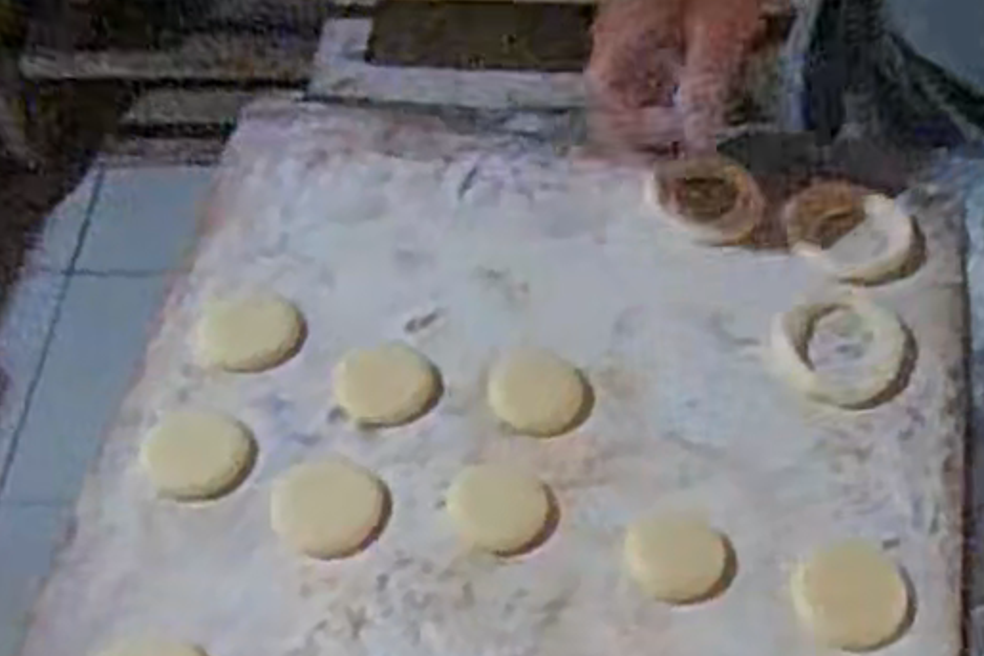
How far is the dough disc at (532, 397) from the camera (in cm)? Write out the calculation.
Edge pixels: (487, 392), (591, 392)
Actual size ≈ 5.3 cm
Apparent size = 591 - 487 = 104 px
Focal length ≈ 1300 px
Depth = focal length · actual size / apparent size = 1300 · 5.3 / 104 = 66.2 cm
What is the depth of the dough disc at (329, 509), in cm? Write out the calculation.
Edge pixels: (269, 509), (389, 509)
Actual size ≈ 5.7 cm
Apparent size = 389 - 269 = 120 px
Depth = focal length · actual size / apparent size = 1300 · 5.7 / 120 = 61.8 cm
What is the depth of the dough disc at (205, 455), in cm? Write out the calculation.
Edge pixels: (139, 453), (256, 453)
Actual size ≈ 5.7 cm
Apparent size = 256 - 139 = 117 px
Depth = focal length · actual size / apparent size = 1300 · 5.7 / 117 = 63.3 cm
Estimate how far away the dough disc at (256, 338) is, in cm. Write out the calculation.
Edge pixels: (194, 333), (305, 333)
Actual size ≈ 5.7 cm
Apparent size = 305 - 194 = 111 px
Depth = focal length · actual size / apparent size = 1300 · 5.7 / 111 = 66.8 cm
